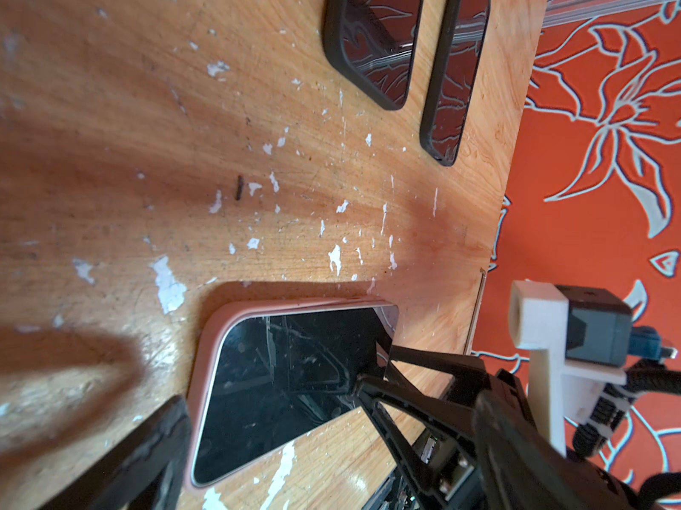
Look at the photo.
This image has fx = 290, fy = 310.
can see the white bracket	yes
